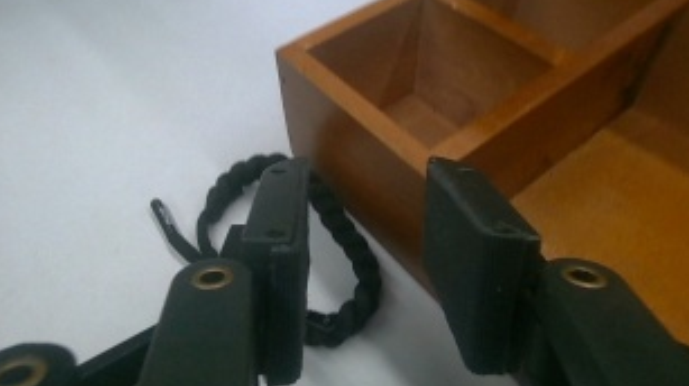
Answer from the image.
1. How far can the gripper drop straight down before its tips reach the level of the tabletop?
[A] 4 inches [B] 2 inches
B
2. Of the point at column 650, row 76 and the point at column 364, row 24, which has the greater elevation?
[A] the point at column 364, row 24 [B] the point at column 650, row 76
A
